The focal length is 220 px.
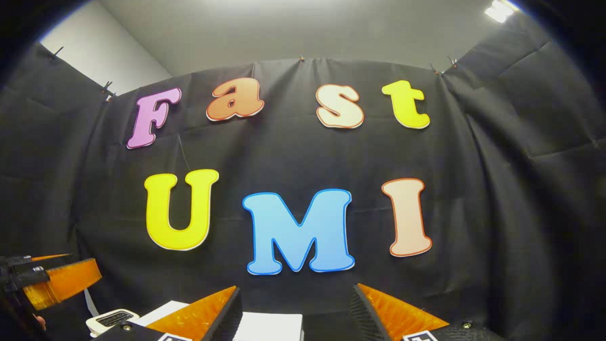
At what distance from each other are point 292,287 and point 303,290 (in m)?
0.04

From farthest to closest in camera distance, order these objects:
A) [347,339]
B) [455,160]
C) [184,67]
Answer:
[184,67]
[455,160]
[347,339]

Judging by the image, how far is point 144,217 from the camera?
628 millimetres

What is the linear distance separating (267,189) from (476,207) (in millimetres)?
796

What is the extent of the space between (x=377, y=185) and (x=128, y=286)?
107.1cm

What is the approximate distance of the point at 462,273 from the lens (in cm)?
56.3

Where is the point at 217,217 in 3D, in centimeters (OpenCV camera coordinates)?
(-28.0, 17.1, 65.9)

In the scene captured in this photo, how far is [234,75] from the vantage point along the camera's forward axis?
84.5 cm

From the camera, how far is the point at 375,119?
793mm

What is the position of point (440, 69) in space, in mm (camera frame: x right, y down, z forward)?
(770, -678, 912)

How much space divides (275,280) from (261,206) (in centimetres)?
27.7

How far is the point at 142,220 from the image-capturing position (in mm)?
625

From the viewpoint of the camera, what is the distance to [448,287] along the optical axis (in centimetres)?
55.8

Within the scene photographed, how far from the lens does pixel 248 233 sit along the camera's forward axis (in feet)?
2.13

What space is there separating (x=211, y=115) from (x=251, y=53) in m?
1.59

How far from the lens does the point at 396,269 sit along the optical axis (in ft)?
2.02

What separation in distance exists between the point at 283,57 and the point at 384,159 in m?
1.84

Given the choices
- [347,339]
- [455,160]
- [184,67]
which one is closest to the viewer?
[347,339]

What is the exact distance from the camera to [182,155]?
70.8 cm

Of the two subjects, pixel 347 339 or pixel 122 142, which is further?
pixel 122 142

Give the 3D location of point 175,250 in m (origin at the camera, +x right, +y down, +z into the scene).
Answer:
(-0.440, 0.298, 0.607)

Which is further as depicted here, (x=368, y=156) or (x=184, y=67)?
(x=184, y=67)
